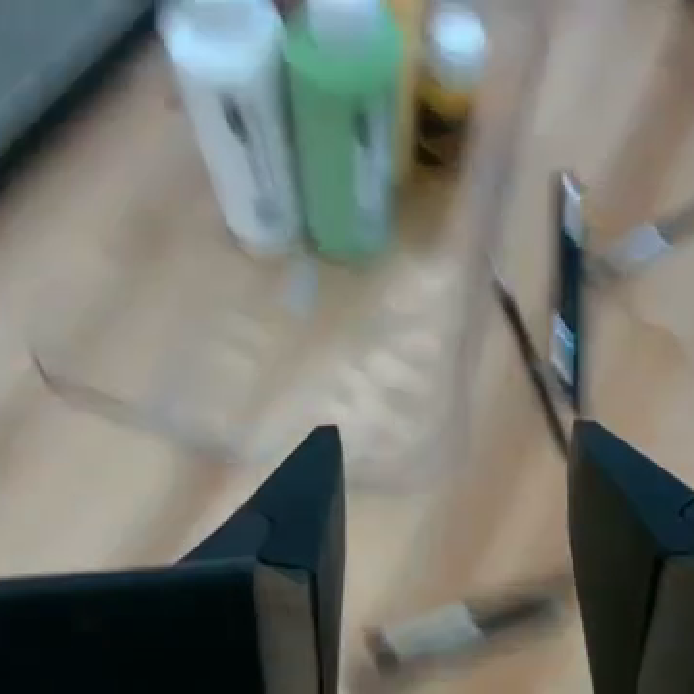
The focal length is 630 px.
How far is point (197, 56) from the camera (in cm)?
24.3
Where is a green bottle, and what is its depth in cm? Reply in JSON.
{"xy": [344, 39], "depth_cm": 24.5}
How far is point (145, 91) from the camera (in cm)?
41.4
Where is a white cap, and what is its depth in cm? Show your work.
Pixel: (463, 49)
Edges: (428, 45), (484, 45)
Apparent size = 484 - 428 = 56 px
Real size ≈ 2.7 cm
Distance from the camera = focal length * real size / apparent size = 630 * 2.7 / 56 = 30.4 cm
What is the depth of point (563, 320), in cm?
35.5
